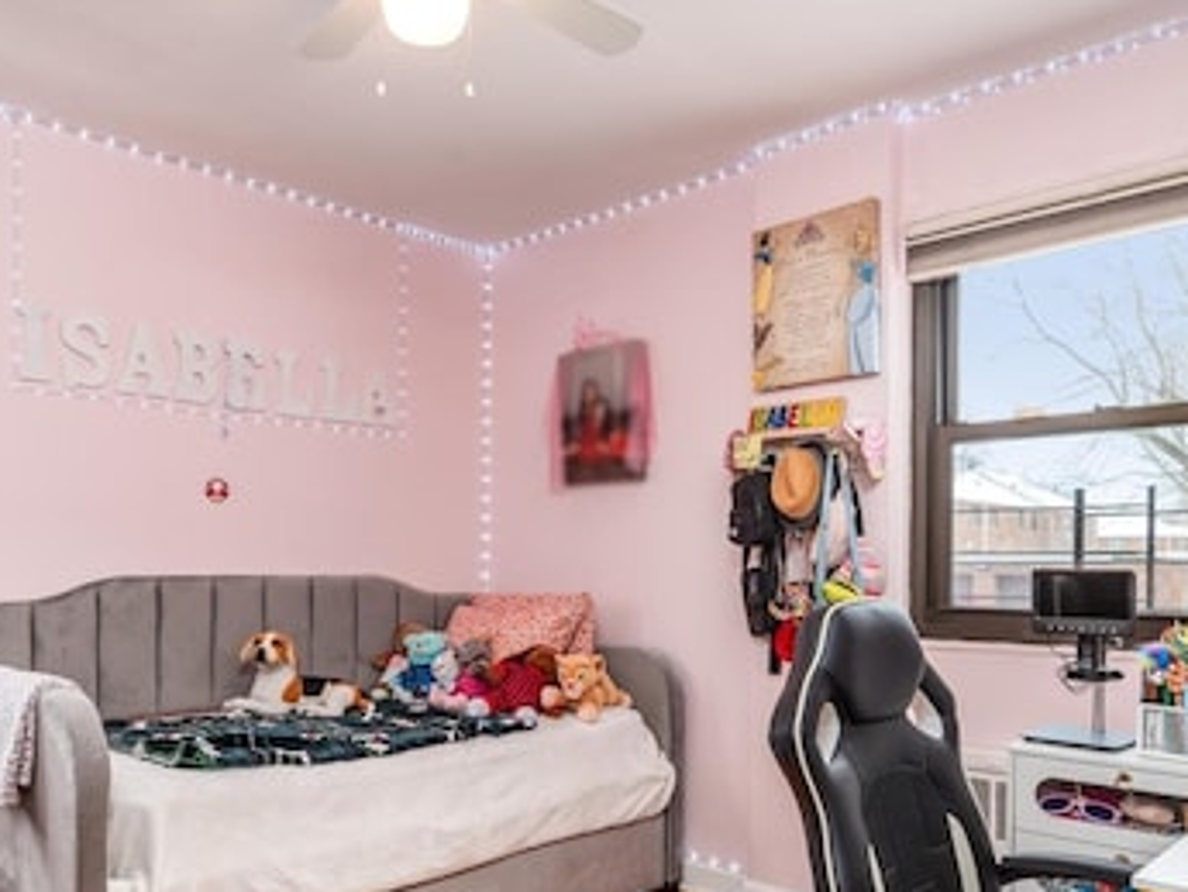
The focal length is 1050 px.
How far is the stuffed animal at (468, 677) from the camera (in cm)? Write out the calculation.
Edges: (469, 638), (469, 714)
Physical size ~ 26.0 cm
Size in the image = 714 - 638 = 76 px
Distance from the camera = focal length * physical size / size in the image = 1050 * 26.0 / 76 = 359.2 cm
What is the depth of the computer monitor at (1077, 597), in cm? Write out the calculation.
Edges: (1031, 601), (1137, 601)
Physical size ~ 24.3 cm
Size in the image = 1137 - 1031 = 106 px
Distance from the camera = focal length * physical size / size in the image = 1050 * 24.3 / 106 = 240.7 cm
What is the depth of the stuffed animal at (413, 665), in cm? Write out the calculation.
Edges: (383, 668), (459, 668)
Physical size ~ 27.1 cm
Size in the image = 459 - 383 = 76 px
Distance from the camera = focal length * physical size / size in the image = 1050 * 27.1 / 76 = 374.4 cm
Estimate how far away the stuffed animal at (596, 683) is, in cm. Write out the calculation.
Edges: (557, 697), (631, 697)
Physical size ~ 24.9 cm
Size in the image = 631 - 557 = 74 px
Distance from the camera = focal length * physical size / size in the image = 1050 * 24.9 / 74 = 353.3 cm
